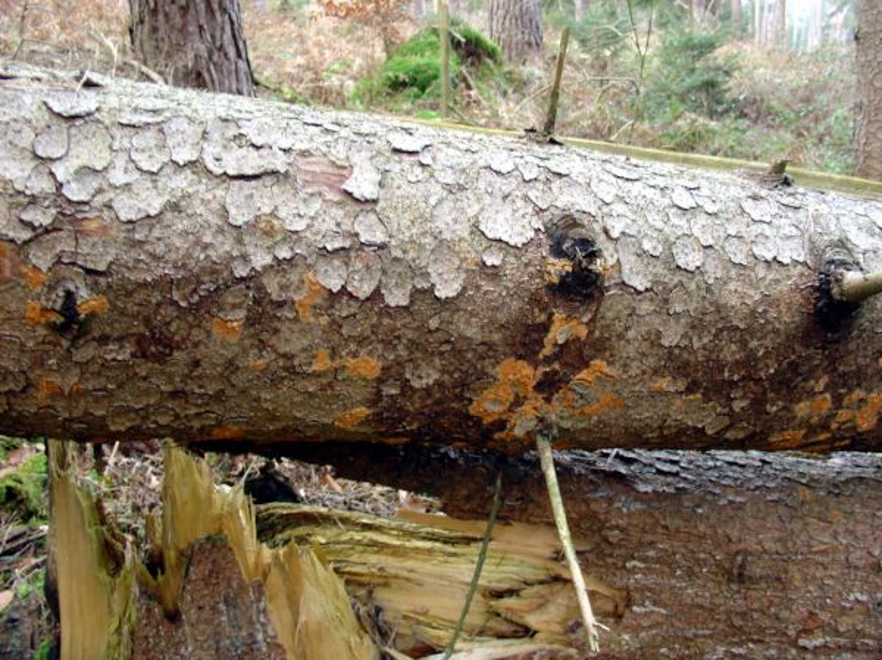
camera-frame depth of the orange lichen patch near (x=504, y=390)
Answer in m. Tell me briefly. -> Its depth is about 1.3 m.
